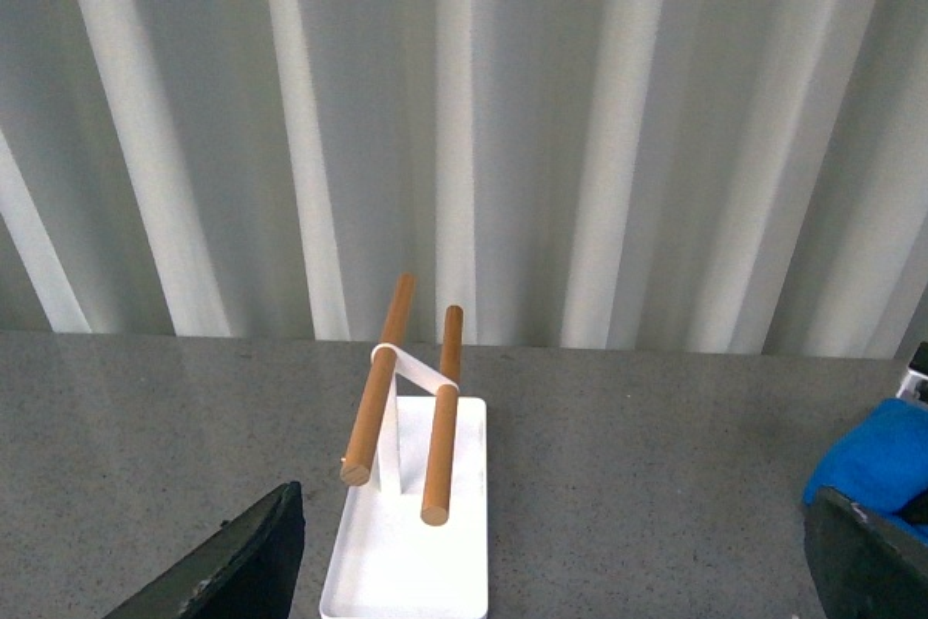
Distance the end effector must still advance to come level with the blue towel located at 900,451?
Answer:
26.2 cm
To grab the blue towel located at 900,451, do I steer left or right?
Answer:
right
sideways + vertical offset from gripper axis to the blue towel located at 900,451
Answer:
right 27.3 cm / down 18.5 cm
